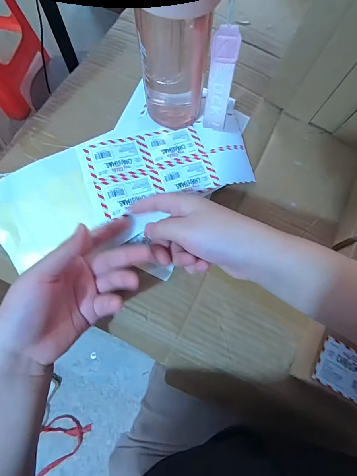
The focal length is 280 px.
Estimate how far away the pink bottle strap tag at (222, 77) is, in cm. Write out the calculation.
Opposite edges: (228, 23), (211, 128)
True size ≈ 11.0 cm
Apparent size = sqrt((228 - 211)^2 + (128 - 23)^2) = 106 px
Distance = focal length * true size / apparent size = 280 * 11.0 / 106 = 29.1 cm
